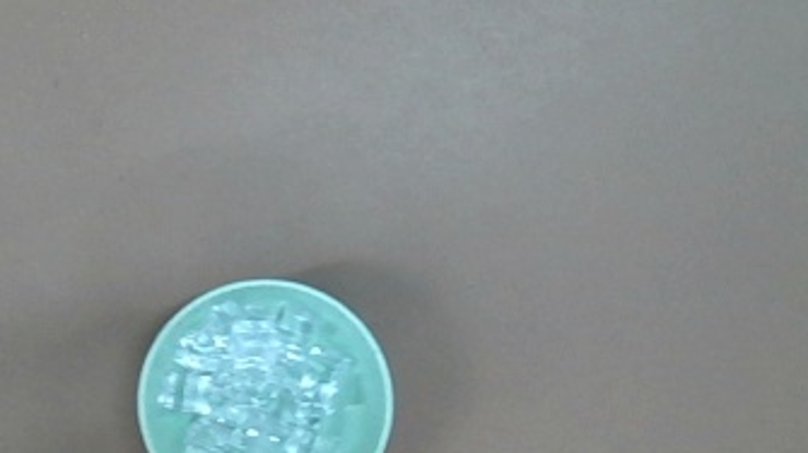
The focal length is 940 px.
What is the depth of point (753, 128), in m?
0.53
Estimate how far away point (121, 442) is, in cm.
55.4
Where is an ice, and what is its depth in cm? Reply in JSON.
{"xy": [259, 391], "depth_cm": 52.0}
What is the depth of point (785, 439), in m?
0.56
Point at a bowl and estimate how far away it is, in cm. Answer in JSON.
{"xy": [172, 449], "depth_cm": 51.4}
